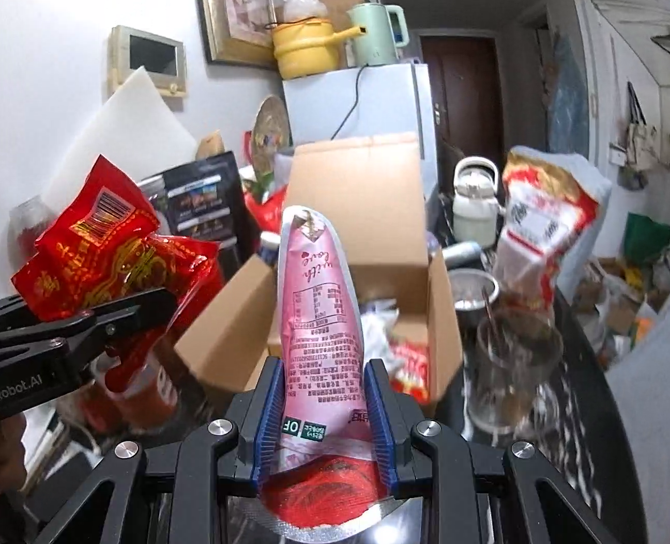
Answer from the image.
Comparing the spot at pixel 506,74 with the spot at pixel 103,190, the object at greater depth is the spot at pixel 506,74.
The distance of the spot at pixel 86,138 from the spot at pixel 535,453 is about 628 mm.
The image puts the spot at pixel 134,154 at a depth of 479 mm.
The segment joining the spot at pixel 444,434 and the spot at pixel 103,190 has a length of 164 mm.
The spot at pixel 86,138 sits 379 mm from the camera.
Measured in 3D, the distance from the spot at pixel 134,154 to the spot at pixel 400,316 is 552 mm.
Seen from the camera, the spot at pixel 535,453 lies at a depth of 61 mm.
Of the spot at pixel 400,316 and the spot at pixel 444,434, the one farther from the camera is the spot at pixel 400,316.
